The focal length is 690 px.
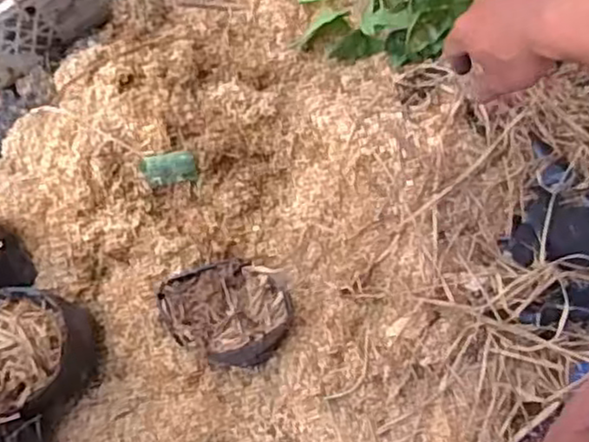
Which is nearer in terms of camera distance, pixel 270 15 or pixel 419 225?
pixel 419 225

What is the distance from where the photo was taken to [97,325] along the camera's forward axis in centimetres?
79.3

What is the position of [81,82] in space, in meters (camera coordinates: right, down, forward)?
(-0.242, -0.159, 0.826)

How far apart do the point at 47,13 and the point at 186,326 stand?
16.32 inches

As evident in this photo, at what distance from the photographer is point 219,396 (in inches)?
29.86

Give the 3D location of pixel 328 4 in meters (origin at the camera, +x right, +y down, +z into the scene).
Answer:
(0.045, -0.285, 0.922)

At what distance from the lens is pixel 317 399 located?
0.736 meters

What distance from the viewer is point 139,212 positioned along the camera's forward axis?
0.756 m

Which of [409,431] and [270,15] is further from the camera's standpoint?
[270,15]

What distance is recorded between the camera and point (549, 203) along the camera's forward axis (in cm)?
67.2

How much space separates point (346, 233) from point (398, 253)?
6.7cm

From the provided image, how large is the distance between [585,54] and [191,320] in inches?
17.53

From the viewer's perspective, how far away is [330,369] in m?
0.732

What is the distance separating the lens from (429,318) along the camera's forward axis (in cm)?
71.7

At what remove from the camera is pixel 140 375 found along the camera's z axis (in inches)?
30.01

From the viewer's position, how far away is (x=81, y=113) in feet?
2.581

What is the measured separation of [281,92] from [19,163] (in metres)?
0.302

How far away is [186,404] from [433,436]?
0.874 ft

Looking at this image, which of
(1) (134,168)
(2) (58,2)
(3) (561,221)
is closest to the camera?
(3) (561,221)

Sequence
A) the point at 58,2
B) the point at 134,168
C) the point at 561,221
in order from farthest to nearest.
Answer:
the point at 58,2
the point at 134,168
the point at 561,221

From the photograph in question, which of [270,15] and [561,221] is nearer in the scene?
[561,221]

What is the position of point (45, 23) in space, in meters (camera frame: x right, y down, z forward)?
(-0.290, -0.232, 0.850)

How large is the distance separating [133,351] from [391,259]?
0.294 metres
